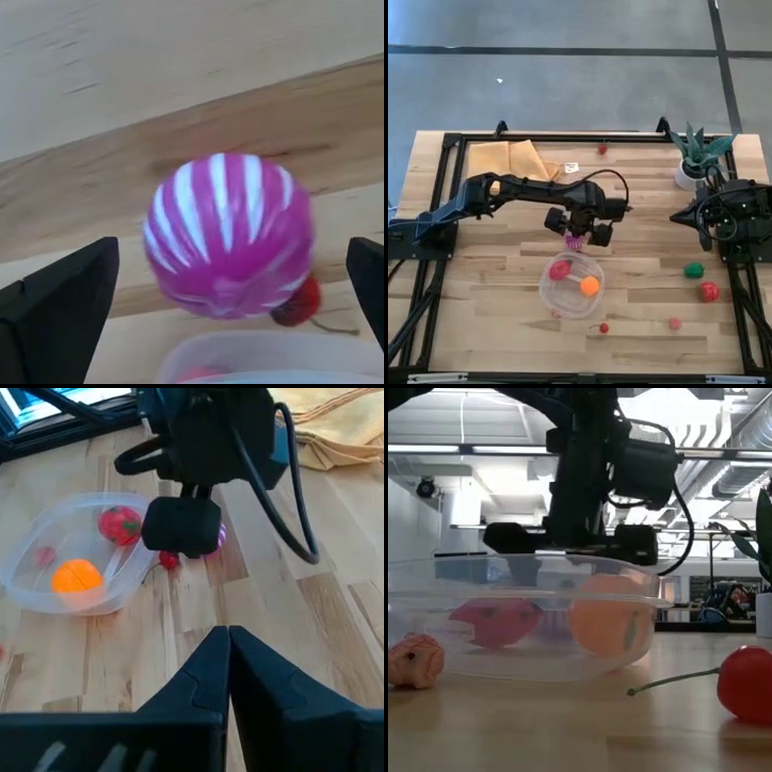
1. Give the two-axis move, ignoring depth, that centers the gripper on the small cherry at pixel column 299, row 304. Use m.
right by 0.024, down by 0.028
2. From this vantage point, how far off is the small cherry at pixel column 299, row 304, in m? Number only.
0.131
